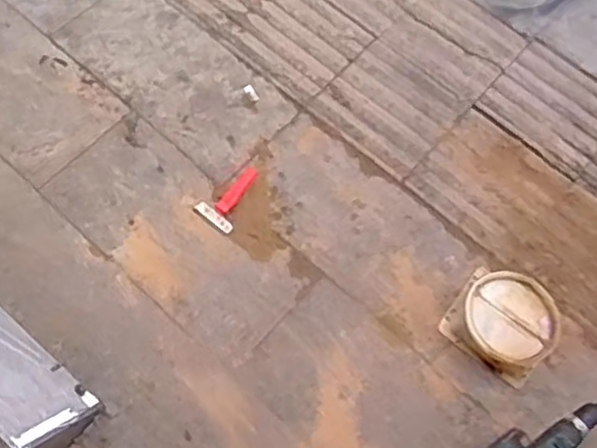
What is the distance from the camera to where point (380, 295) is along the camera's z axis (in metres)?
1.505

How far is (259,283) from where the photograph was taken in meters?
1.457

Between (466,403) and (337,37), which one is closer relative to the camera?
(466,403)

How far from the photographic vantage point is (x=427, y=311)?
1518 mm

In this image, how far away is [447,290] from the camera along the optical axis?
5.109 feet

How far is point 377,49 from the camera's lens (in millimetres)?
1763

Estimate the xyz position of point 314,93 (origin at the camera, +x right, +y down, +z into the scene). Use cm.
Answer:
(3.8, -32.3, 168.2)

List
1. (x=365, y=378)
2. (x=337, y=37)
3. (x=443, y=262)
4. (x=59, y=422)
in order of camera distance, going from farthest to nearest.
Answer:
(x=337, y=37) > (x=443, y=262) > (x=365, y=378) > (x=59, y=422)

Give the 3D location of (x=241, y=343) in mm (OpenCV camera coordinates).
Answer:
(-119, 244, 1405)

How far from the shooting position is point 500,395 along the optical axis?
1.451 metres

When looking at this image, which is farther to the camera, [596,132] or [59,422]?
[596,132]

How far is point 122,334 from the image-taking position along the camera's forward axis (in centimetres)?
136.1

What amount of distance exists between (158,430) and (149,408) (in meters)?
0.044

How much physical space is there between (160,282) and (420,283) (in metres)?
0.574

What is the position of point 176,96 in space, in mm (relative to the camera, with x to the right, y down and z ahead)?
(-293, -306, 1608)

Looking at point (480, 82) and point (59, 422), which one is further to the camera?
point (480, 82)

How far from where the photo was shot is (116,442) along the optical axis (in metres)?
1.277

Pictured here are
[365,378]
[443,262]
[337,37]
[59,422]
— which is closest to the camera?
[59,422]

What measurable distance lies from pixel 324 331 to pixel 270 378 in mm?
154

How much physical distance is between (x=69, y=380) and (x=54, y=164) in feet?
1.601

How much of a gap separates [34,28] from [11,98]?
0.697ft

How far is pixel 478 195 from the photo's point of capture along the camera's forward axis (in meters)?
1.654

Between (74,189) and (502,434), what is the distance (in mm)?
1023
